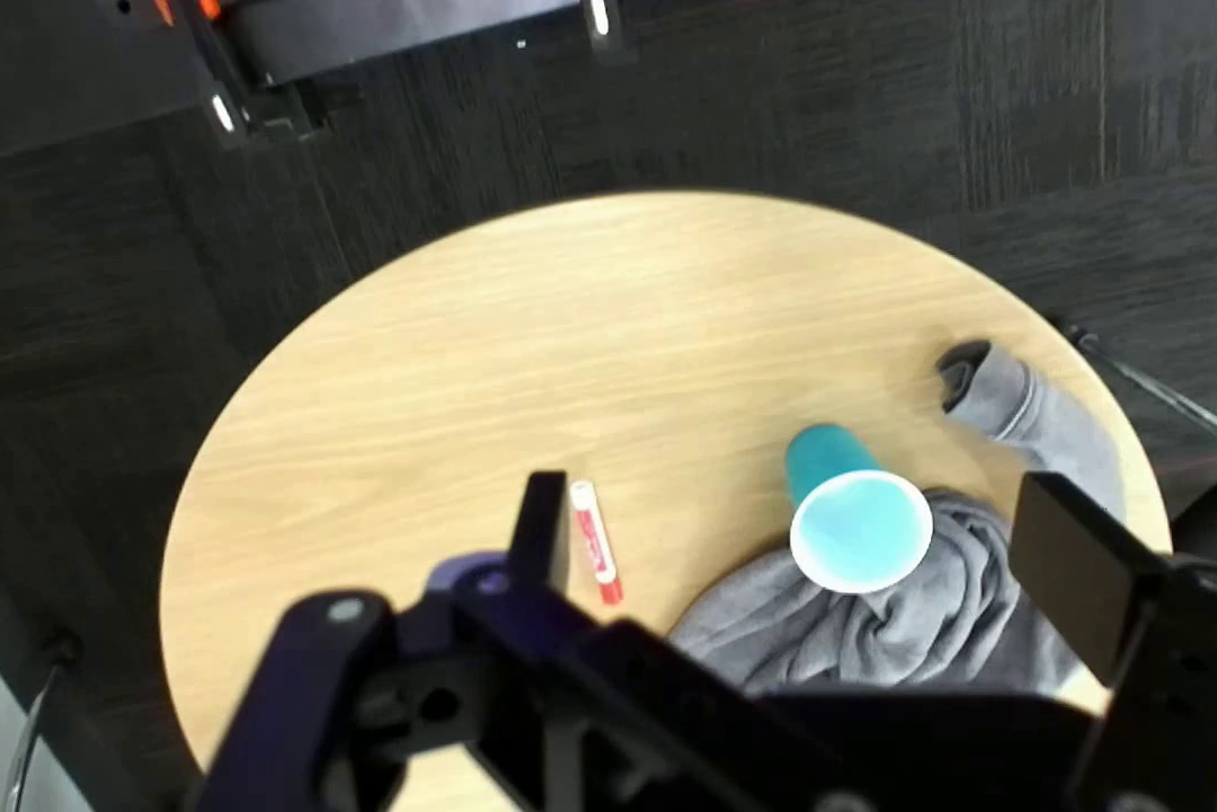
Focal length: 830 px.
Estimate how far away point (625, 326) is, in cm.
62.7
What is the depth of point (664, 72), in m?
1.22
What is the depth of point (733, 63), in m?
1.21
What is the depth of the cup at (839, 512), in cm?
59.4
